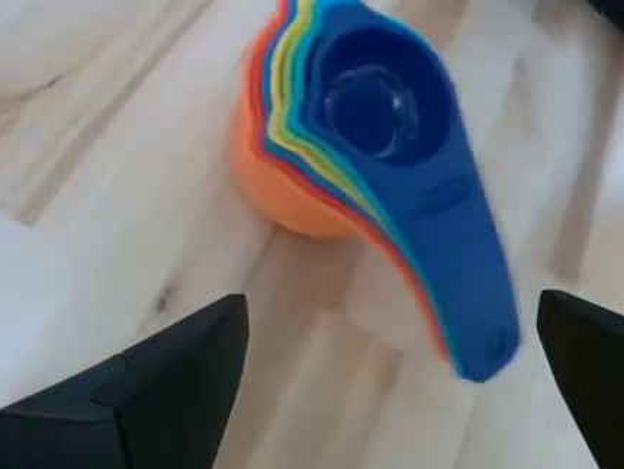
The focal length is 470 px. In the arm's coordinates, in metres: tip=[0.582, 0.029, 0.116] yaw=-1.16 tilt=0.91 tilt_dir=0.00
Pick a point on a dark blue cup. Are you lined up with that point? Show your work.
Dark blue cup: at (382, 103)
Where the gripper would land if lowered vertically: (271, 375)
Offset right in the image ~ 0.012 m
Offset up in the image ~ 0.083 m
Image right, in the arm's axes = (cos(yaw), sin(yaw)) = (cos(-1.16), sin(-1.16)) = (0.399, -0.917)
Image up, in the arm's axes = (-sin(yaw), cos(yaw)) = (0.917, 0.399)
Move = offset right * image right + offset up * image up = 0.012 * (0.399, -0.917) + 0.083 * (0.917, 0.399) = (0.081, 0.022) m
New position = tip + move = (0.582, 0.029) + (0.081, 0.022) = (0.663, 0.051) m
Distance to move = sqrt(0.081**2 + 0.022**2) = 0.084 m
Lined up (within 0.02 m)? 0.084 >= 0.02, so no
